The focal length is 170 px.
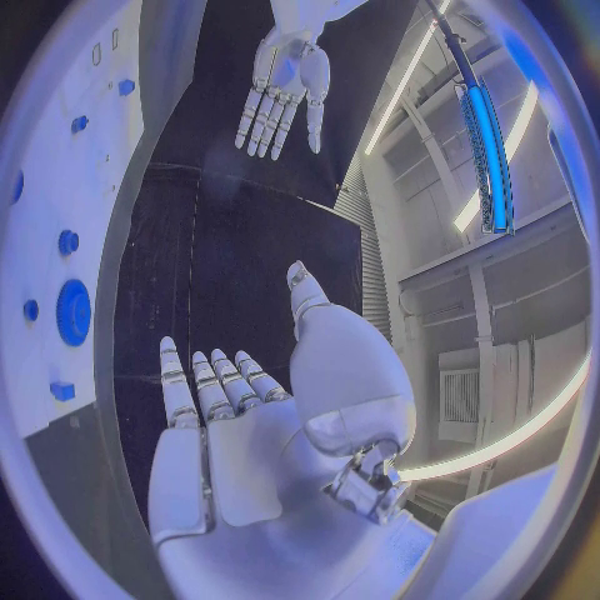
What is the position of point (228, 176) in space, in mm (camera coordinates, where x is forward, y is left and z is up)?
(735, 339, 503)

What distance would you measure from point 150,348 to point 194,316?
0.235 m

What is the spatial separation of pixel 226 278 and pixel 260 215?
0.319m

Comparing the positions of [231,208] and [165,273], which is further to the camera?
[231,208]

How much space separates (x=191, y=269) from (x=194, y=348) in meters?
0.284

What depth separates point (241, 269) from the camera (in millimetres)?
793

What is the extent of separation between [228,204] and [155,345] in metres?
0.627

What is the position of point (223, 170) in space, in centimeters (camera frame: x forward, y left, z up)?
(69.3, 35.2, 50.9)

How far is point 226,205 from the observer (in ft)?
2.436

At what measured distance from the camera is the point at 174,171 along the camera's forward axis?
575 mm

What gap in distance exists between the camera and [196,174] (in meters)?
0.637

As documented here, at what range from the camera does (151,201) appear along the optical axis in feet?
1.784

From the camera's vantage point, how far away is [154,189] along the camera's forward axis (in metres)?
0.543

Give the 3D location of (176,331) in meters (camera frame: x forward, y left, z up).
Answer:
(0.648, 0.532, -0.116)

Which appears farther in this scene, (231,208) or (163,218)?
(231,208)

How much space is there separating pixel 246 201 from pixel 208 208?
0.202 metres

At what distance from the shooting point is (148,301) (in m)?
0.570

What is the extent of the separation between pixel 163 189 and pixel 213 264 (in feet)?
1.266

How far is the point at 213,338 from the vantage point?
719 mm

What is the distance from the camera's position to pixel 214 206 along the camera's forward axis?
0.710 meters
